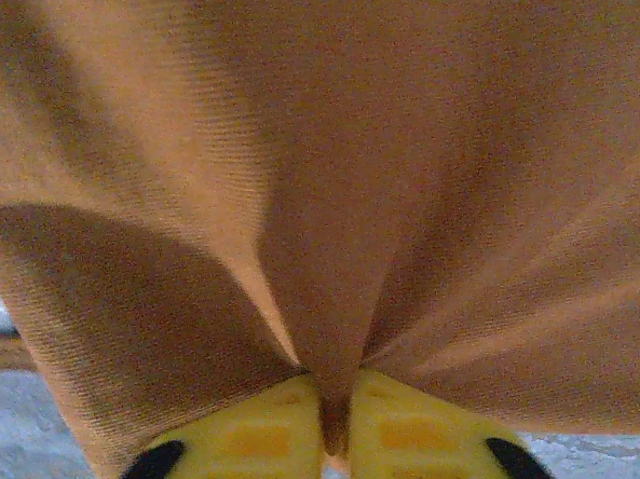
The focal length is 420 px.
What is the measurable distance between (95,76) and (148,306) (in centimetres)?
4.6

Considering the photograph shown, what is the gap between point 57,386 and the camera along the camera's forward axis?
0.088 meters

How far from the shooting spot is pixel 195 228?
8.6 centimetres

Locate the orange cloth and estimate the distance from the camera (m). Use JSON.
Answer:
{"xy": [339, 192], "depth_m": 0.082}

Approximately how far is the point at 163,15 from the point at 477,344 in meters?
0.094

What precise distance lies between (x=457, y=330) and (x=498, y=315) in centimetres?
1.0

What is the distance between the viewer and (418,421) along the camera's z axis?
7.1cm

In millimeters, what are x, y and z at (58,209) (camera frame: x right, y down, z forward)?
(-52, -6, 84)

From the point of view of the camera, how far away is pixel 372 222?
3.39 inches

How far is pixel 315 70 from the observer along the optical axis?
72 mm

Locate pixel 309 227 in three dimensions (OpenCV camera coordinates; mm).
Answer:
(-2, -2, 83)

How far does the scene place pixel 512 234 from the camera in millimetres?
90

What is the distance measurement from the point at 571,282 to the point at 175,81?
96mm

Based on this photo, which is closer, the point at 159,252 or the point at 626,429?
the point at 159,252

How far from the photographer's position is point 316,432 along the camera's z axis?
6.8 centimetres

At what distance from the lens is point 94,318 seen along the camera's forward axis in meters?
0.086

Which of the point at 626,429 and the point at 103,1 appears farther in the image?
the point at 626,429
